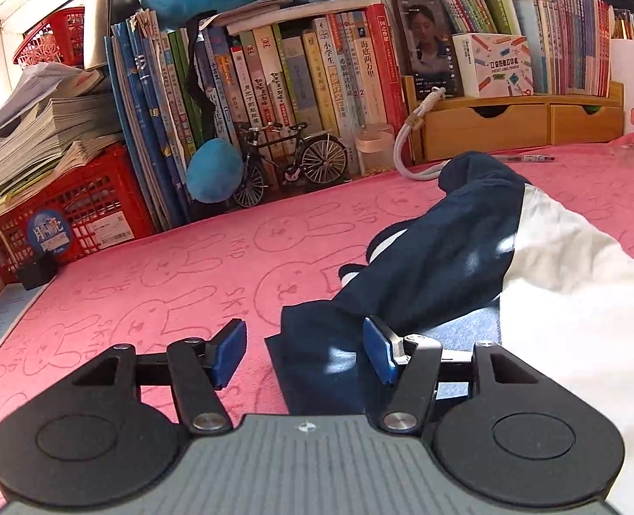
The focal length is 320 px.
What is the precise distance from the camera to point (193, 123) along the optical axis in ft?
1.150

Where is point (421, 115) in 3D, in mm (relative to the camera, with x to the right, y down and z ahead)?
(131, -175, 364)

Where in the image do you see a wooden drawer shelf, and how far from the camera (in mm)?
(521, 118), 379 mm

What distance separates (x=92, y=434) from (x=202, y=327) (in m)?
0.189

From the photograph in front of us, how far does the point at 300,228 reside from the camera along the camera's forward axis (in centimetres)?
32.9

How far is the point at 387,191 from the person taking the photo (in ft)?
1.209

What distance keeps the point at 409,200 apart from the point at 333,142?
0.135m

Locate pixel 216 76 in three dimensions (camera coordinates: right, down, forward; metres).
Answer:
(-0.123, -0.223, 0.342)

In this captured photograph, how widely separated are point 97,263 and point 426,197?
41.8 cm

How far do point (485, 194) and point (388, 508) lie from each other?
0.182 m

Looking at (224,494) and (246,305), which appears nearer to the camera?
(224,494)

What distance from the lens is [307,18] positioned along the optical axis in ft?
1.096

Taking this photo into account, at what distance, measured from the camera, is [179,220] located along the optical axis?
0.395 metres

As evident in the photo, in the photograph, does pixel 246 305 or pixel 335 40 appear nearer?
pixel 246 305

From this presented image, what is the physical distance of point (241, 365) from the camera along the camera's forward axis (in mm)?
193

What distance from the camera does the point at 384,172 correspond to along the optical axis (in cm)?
40.6

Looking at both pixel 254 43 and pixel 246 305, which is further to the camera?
pixel 254 43

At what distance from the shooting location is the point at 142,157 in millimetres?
345
